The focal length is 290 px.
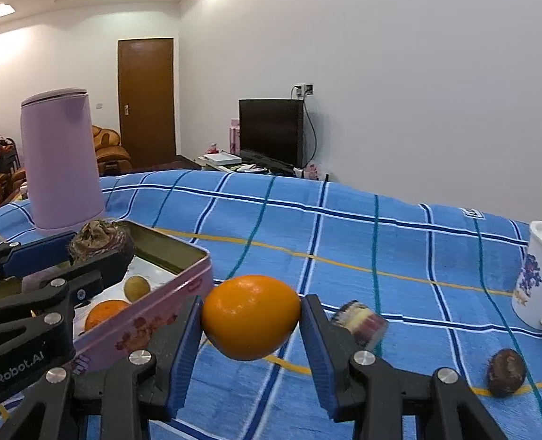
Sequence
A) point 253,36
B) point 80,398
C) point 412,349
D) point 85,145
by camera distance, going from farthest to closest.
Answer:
point 253,36 → point 85,145 → point 412,349 → point 80,398

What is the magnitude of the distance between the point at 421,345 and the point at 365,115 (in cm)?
146.6

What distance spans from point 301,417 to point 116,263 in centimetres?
14.6

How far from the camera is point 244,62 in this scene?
2322 millimetres

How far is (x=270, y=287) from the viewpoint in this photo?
111mm

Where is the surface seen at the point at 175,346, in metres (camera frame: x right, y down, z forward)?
(-0.029, 0.039, 0.081)

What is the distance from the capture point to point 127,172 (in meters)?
3.183

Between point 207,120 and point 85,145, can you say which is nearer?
point 85,145

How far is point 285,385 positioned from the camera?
17.6 centimetres

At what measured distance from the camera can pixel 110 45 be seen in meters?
3.188

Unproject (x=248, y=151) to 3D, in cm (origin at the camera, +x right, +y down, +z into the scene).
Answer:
(-17.6, -55.2, 228.2)

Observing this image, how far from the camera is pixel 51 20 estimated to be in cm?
247.3

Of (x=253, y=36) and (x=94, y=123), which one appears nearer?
(x=253, y=36)

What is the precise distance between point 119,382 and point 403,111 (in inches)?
58.80

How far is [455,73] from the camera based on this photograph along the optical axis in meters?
0.960

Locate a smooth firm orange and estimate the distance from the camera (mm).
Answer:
(250, 316), 102 mm

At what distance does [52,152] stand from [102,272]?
1.091 ft

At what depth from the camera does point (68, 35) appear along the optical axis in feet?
8.973

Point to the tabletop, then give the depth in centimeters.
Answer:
(411, 242), 33.7 centimeters
